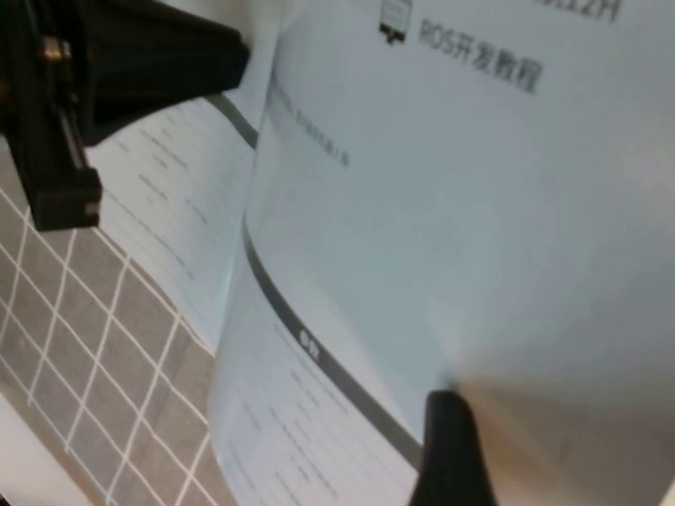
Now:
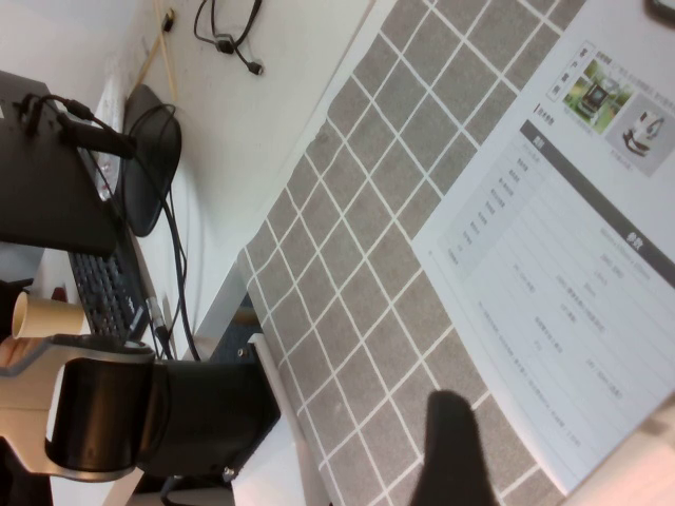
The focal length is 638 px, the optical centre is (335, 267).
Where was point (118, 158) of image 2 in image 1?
out of view
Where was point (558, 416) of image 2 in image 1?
[172, 276]
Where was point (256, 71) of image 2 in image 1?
out of view
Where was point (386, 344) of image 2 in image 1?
[36, 263]
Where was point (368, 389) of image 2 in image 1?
[39, 313]
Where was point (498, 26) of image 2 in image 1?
out of view
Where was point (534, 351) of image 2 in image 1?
[138, 222]
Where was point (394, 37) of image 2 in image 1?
out of view
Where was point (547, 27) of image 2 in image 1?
out of view
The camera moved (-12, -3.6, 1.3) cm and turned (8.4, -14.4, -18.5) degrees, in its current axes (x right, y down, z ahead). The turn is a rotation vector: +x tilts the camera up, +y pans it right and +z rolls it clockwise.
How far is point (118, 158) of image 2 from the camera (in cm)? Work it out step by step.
Same point in image 1: out of view, so can't triangulate
Depth ~ 92.4 cm
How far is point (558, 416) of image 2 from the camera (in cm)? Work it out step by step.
Same point in image 1: (172, 276)
Lens distortion: small
Without the rotation = (172, 276) rotated by (-8.4, 14.4, 18.5) degrees = (323, 342)
Disparity in x = 323 - 558 = -235 px
Pixels from centre = 323 - 335 = -12 px
Depth = (focal length * move right - pixels from centre * move ahead) / disparity = (638 * (-12) - (-12) * 1.3) / (-235) = (-7656 - (-15.6)) / (-235) = -7640.4 / (-235) = 32.5 cm
